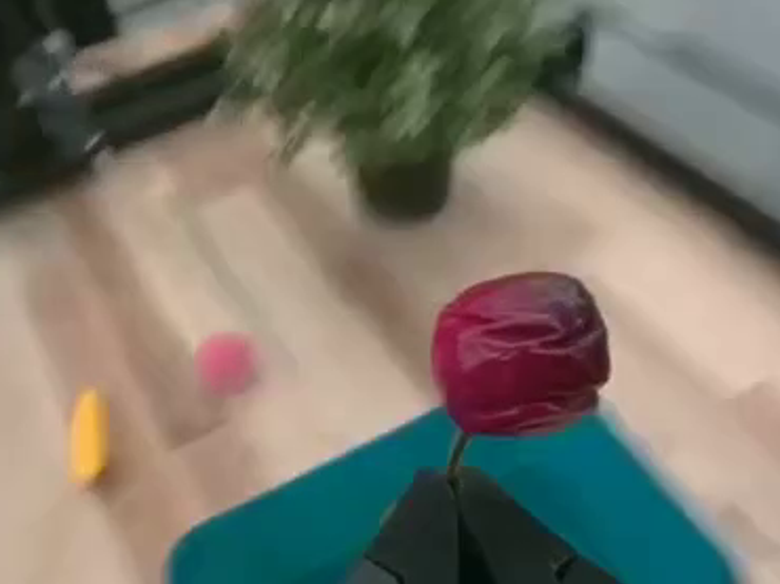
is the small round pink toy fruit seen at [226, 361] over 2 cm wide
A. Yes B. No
A.
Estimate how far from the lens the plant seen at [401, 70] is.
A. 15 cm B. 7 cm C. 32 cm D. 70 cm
C.
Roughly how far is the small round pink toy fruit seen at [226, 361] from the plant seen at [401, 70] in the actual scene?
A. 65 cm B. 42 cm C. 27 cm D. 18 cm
D.
